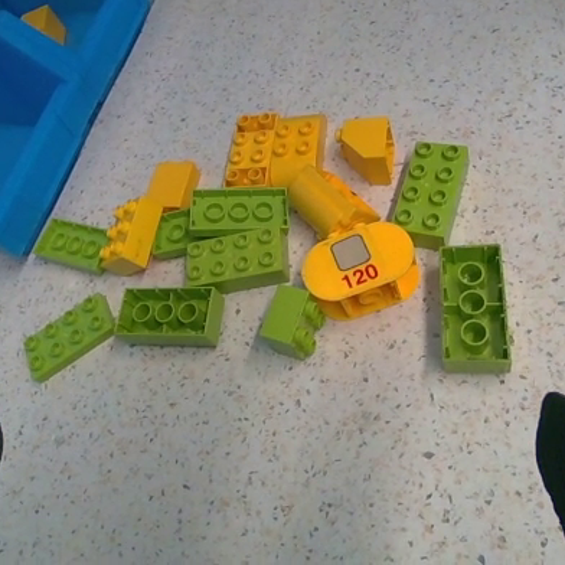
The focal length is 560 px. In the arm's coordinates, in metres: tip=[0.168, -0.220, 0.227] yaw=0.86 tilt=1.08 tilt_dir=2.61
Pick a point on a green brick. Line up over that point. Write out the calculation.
Green brick: at (476, 330)
Going straight down, the gripper lands at: (414, 530)
Error right in the picture ~ 0.044 m
Error up in the picture ~ 0.088 m
Picture right, in the arm's axes = (cos(yaw), sin(yaw)) = (cos(0.86), sin(0.86)) = (0.652, 0.758)
Picture up, in the arm's axes = (-sin(yaw), cos(yaw)) = (-0.758, 0.652)
Move = error right * picture right + error up * picture up = 0.044 * (0.652, 0.758) + 0.088 * (-0.758, 0.652) = (-0.038, 0.091) m
New position = tip + move = (0.168, -0.220) + (-0.038, 0.091) = (0.130, -0.129) m
Distance to move = sqrt((-0.038)**2 + 0.091**2) = 0.099 m
Lined up before the move (within 0.02 m)? 0.099 >= 0.02, so no
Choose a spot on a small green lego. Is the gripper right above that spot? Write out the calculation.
Small green lego: at (430, 186)
Going straight down, the gripper lands at: (414, 530)
Error right in the picture ~ 0.036 m
Error up in the picture ~ 0.176 m
Picture right, in the arm's axes = (cos(yaw), sin(yaw)) = (cos(0.86), sin(0.86)) = (0.652, 0.758)
Picture up, in the arm's axes = (-sin(yaw), cos(yaw)) = (-0.758, 0.652)
Move = error right * picture right + error up * picture up = 0.036 * (0.652, 0.758) + 0.176 * (-0.758, 0.652) = (-0.110, 0.142) m
New position = tip + move = (0.168, -0.220) + (-0.110, 0.142) = (0.058, -0.078) m
Distance to move = sqrt((-0.110)**2 + 0.142**2) = 0.180 m
Lined up (within 0.02 m)? 0.180 >= 0.02, so no
